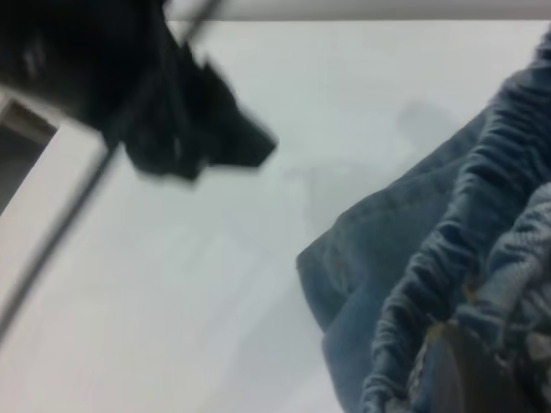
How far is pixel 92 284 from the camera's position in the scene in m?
0.564

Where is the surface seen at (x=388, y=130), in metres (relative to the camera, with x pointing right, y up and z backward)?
(0.084, 0.057, -0.417)

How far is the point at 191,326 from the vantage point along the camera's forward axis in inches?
17.42

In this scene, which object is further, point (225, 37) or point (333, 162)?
point (225, 37)

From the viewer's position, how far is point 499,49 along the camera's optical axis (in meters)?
0.392

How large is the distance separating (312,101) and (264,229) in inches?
4.98

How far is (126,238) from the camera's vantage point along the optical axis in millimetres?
565

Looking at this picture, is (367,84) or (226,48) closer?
(367,84)

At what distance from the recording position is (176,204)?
0.537m

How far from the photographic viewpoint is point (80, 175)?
2.304 feet

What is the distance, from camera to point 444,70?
1.354 ft

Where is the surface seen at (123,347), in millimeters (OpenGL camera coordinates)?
(-131, -123, -482)

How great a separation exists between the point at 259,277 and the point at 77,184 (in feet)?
1.222

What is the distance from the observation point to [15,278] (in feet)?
2.236

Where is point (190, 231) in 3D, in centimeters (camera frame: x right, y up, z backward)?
(-7.7, -2.3, -50.3)

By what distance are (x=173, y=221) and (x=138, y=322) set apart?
99mm

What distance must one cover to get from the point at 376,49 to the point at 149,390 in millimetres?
333

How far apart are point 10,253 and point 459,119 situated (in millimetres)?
592

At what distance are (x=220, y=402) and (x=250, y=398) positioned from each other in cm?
2.7

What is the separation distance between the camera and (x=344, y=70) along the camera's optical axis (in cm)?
48.3
